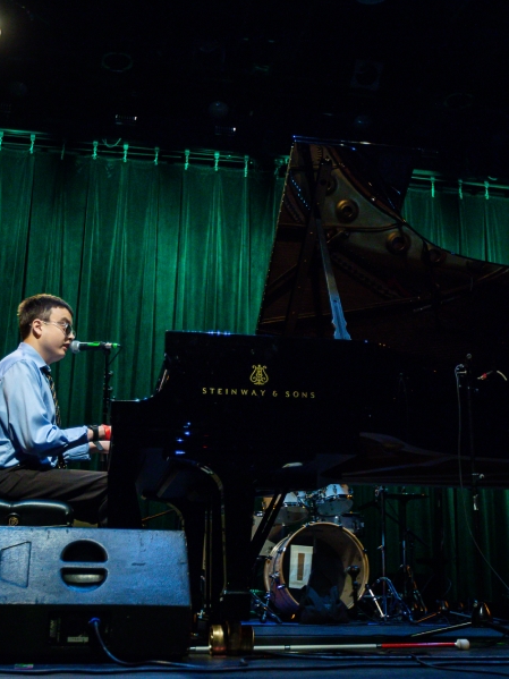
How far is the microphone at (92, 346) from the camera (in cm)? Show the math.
Edge pixels: (70, 346), (120, 346)
True size across the view ≈ 27.2 cm
Size in the image = 120 − 70 = 50 px
Focal length ≈ 770 px
Depth = focal length × true size ÷ size in the image = 770 × 27.2 ÷ 50 = 418.9 cm
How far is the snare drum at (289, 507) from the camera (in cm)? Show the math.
Edge pixels: (262, 509), (307, 509)
True size across the view ≈ 33.5 cm
Size in the image = 307 − 262 = 45 px
Depth = focal length × true size ÷ size in the image = 770 × 33.5 ÷ 45 = 573.2 cm
